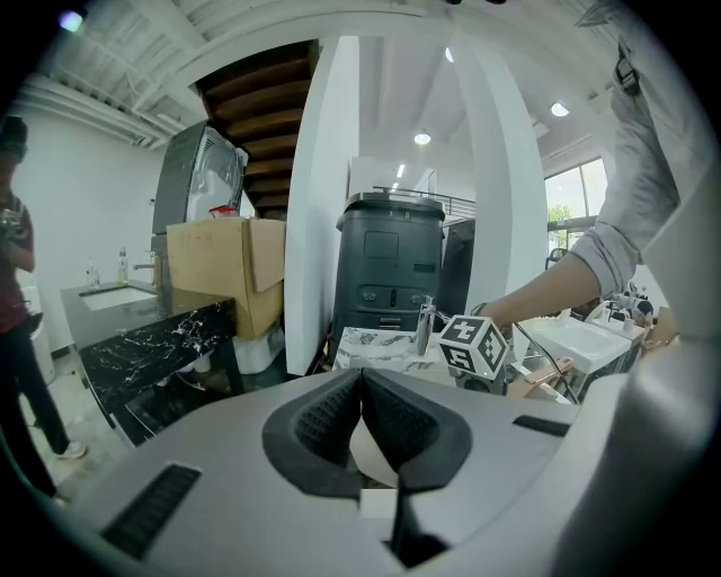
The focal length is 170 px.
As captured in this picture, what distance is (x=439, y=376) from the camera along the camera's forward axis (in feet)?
1.35

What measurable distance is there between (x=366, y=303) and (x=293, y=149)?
2014 mm

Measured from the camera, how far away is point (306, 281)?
2.641ft

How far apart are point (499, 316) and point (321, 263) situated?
93.8cm

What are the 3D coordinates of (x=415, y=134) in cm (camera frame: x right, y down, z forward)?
(146.4, -412.0, 363.7)

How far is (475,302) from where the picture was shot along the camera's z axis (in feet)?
2.27

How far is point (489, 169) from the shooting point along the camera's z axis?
0.56m

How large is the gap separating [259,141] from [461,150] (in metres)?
5.21

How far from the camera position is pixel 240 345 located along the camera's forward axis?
861 mm

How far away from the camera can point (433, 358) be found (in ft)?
1.43

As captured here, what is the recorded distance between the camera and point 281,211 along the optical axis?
2.47 meters

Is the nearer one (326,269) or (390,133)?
(326,269)

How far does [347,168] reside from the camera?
5.722 ft

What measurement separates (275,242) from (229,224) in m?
0.20

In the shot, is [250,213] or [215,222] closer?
[215,222]

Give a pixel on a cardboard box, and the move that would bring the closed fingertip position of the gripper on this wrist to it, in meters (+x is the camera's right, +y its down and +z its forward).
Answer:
(221, 272), offset (-0.530, -0.102, 0.419)

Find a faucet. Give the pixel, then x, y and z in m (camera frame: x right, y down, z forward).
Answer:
(425, 327), at (0.176, 0.117, 0.447)

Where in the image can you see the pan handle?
(372, 450)

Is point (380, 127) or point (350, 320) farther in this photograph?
point (380, 127)

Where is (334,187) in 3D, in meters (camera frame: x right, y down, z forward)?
(-0.206, -0.734, 1.168)

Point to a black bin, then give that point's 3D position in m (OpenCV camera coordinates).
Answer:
[388,272], at (0.130, -0.064, 0.824)
